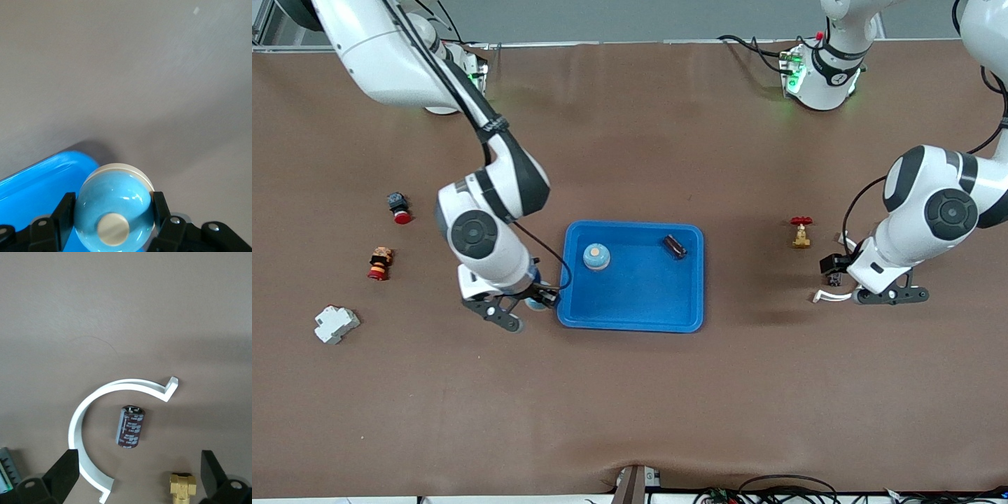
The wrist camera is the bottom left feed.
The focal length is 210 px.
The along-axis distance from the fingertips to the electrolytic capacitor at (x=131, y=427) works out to 8.6 cm.
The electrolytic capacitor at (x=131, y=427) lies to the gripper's left.
